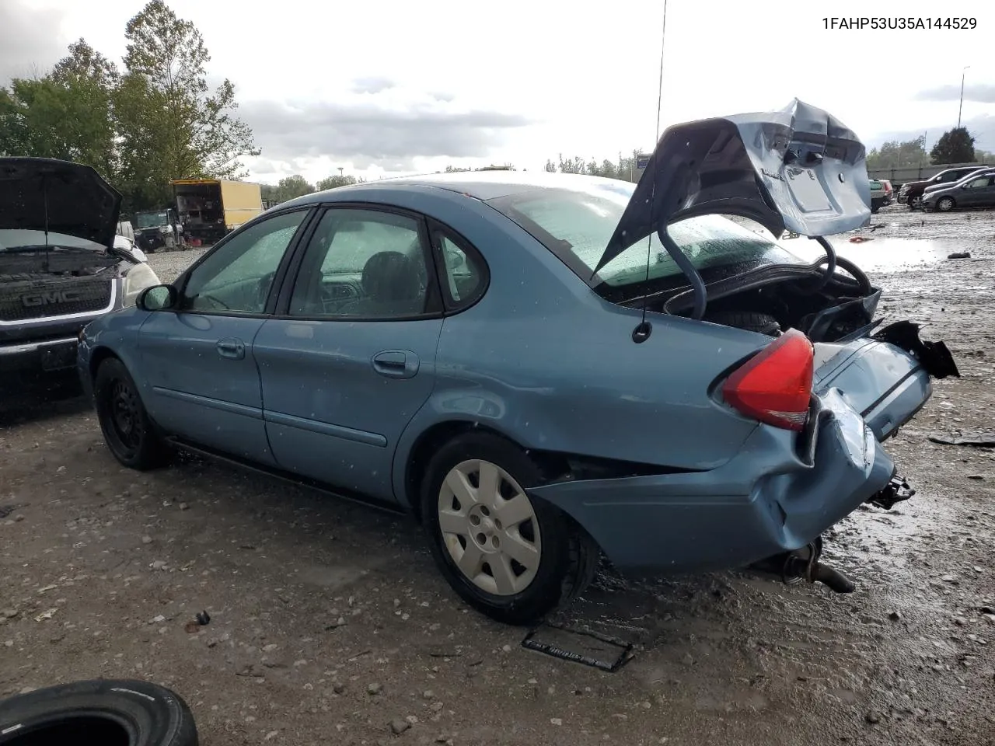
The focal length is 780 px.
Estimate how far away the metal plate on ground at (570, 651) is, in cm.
267.8
